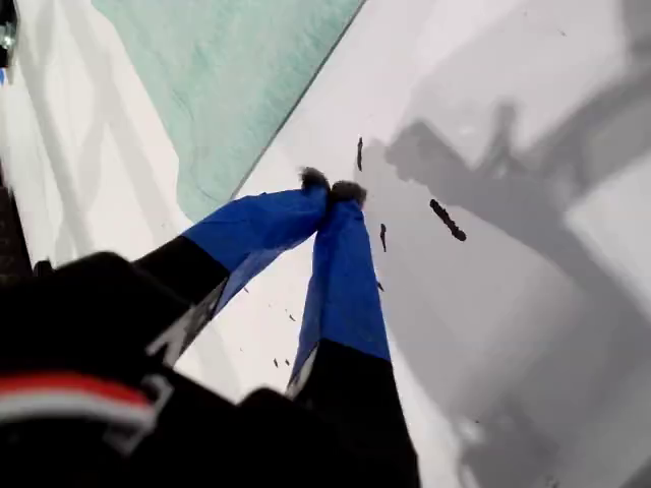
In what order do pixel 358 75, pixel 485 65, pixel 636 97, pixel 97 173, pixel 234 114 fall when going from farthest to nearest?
1. pixel 97 173
2. pixel 234 114
3. pixel 358 75
4. pixel 485 65
5. pixel 636 97

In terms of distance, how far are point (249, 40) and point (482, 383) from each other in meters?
0.173

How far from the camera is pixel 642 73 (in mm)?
123

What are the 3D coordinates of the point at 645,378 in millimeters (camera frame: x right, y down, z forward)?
(87, 36, 135)

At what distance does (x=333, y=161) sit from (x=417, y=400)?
0.101 m

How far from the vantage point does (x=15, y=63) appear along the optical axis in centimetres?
50.7

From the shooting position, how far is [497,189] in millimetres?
156

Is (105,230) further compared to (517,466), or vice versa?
(105,230)

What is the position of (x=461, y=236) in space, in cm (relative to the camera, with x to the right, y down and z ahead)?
(4.7, -0.3, 16.8)

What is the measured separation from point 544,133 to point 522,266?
4.0cm

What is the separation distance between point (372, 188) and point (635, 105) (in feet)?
0.295

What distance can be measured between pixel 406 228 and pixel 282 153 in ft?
0.246

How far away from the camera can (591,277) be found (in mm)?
141

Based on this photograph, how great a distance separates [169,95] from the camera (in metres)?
0.290

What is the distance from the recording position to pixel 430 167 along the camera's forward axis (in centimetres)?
17.2

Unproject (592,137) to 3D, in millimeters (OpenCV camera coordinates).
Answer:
(72, -28, 134)

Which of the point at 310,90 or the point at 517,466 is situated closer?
the point at 517,466

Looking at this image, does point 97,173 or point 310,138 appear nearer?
point 310,138

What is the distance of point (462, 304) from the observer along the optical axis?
0.173 m

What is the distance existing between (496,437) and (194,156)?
0.205 metres

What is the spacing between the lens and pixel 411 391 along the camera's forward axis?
197 mm

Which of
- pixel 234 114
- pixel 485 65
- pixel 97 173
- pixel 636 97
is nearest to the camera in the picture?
pixel 636 97

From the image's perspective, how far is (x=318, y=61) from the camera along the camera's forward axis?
0.654 ft
